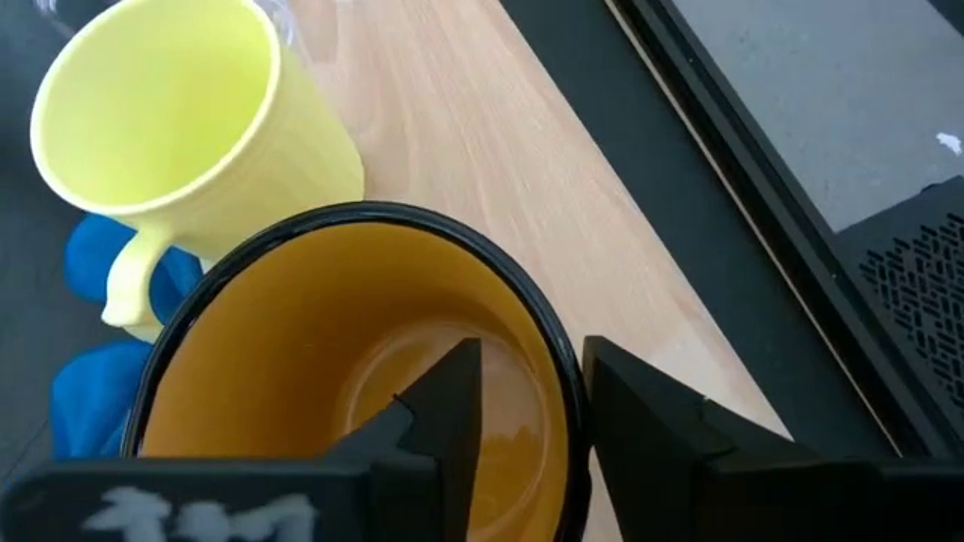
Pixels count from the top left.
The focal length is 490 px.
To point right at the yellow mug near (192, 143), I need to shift thirteen centimetres left and four centimetres up.
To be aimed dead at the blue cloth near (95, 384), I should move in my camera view down.
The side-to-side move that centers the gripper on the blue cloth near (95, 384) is twenty-three centimetres left.
